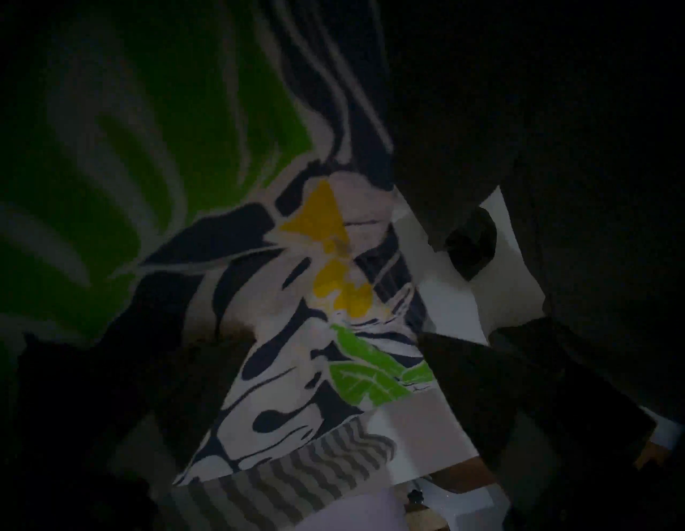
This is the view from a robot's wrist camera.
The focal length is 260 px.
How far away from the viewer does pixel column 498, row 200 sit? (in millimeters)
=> About 544 millimeters.
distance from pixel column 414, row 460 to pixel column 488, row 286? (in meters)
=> Best guess: 0.376 meters.
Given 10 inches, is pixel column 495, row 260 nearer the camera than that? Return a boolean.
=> False
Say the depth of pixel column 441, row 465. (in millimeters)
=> 440 millimeters.
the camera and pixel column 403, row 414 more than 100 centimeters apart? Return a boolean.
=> False
